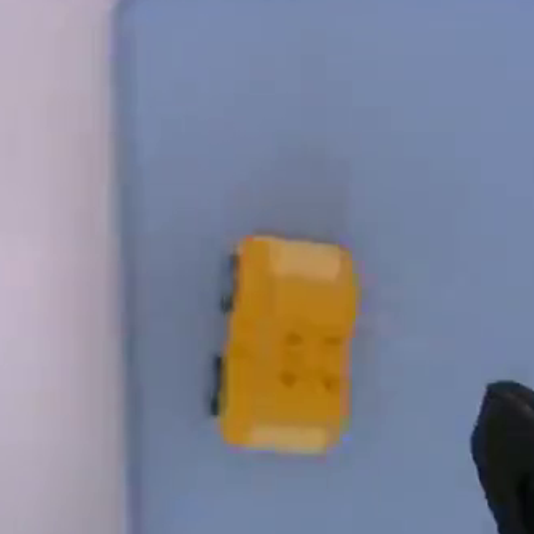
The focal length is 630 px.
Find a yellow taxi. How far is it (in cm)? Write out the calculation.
Pixel: (287, 348)
Edges: (277, 450), (302, 241)
Apparent size = sqrt((302 - 277)**2 + (450 - 241)**2) = 210 px
True size ~ 9.3 cm
Depth = focal length * true size / apparent size = 630 * 9.3 / 210 = 27.9 cm
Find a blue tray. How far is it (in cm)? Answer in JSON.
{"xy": [460, 87], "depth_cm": 33.7}
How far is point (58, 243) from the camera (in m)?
0.32
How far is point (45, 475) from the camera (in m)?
0.31
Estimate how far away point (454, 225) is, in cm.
33.0
